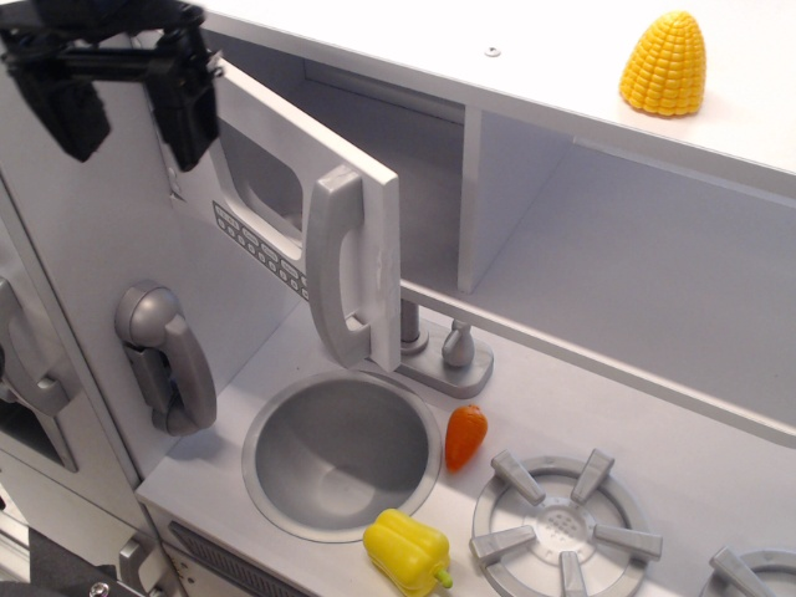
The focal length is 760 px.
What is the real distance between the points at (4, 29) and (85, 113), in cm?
4.5
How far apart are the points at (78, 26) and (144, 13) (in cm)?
2.5
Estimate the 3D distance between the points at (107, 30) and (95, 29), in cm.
0.5
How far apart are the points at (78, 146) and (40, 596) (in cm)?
18.9
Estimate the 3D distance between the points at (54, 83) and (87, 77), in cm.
1.8
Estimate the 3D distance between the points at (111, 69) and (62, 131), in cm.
4.4
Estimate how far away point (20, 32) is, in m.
0.31
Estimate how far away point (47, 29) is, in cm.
29.0
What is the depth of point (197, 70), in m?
0.29
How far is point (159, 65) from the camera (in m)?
0.29
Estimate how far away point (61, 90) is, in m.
0.32
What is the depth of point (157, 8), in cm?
28.9
